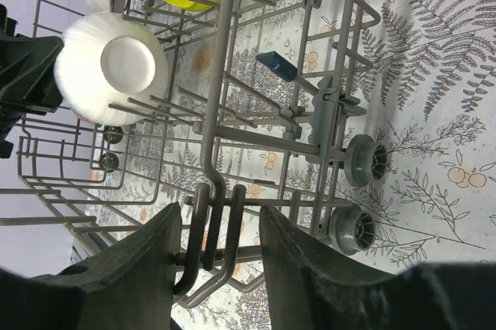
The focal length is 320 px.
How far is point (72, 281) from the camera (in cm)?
6.1
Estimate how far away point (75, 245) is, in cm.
78.4
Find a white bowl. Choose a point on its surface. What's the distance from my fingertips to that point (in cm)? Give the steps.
Where the fingertips would meet: pixel (220, 210), depth ≈ 14.9 cm
White bowl: pixel (112, 65), depth ≈ 31.2 cm
Ahead = object depth − fingertip depth = 31.2 − 14.9 = 16.3 cm
Right of the fingertips ≈ -10.5 cm
Down from the fingertips ≈ -12.0 cm
Straight-line distance = √(ahead² + right² + down²) = √(16.3² + (-10.5)² + (-12.0)²) = 22.8 cm
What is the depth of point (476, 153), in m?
0.186
